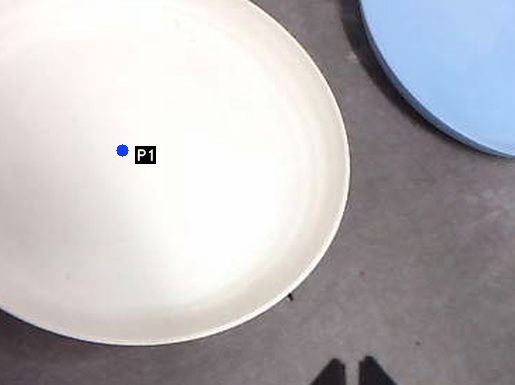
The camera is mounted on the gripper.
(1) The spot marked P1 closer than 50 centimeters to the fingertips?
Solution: yep
